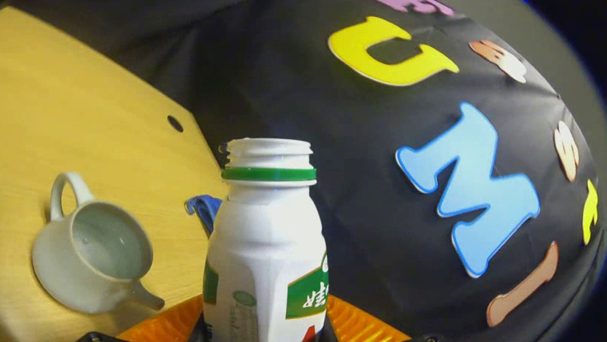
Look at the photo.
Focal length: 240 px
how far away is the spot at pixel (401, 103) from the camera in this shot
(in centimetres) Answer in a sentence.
The spot at pixel (401, 103) is at a depth of 49 centimetres.
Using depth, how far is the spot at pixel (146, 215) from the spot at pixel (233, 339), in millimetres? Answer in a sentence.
Measured in 3D, the distance from the spot at pixel (146, 215) to the spot at pixel (233, 339) is 256 millimetres.
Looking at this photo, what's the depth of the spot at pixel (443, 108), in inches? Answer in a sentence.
Relative to the camera, the spot at pixel (443, 108) sits at a depth of 19 inches.
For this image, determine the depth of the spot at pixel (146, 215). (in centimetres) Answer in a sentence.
From where the picture was taken, the spot at pixel (146, 215) is about 25 centimetres away.
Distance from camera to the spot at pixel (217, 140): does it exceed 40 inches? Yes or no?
No
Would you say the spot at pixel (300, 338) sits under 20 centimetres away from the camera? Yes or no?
Yes
